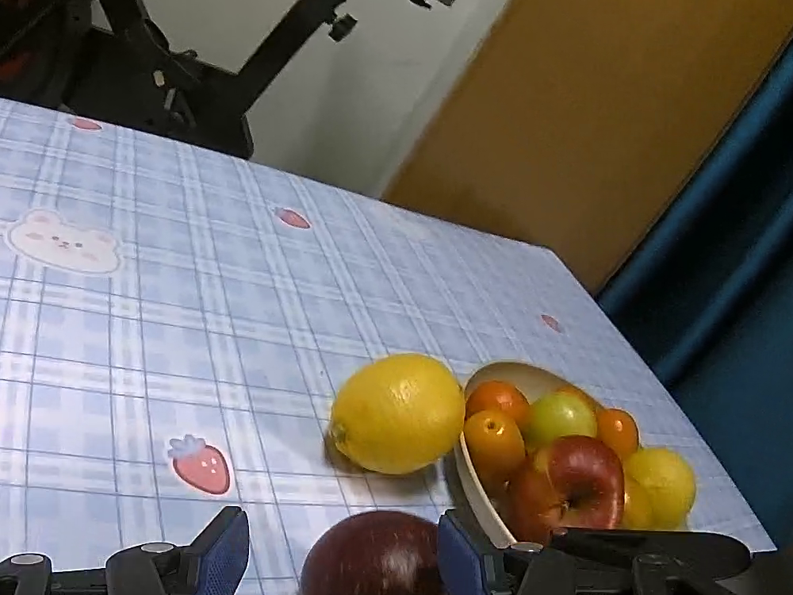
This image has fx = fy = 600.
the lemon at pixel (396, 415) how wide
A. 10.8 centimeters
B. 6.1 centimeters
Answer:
B
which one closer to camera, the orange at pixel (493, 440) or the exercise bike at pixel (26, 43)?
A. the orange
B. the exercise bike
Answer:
A
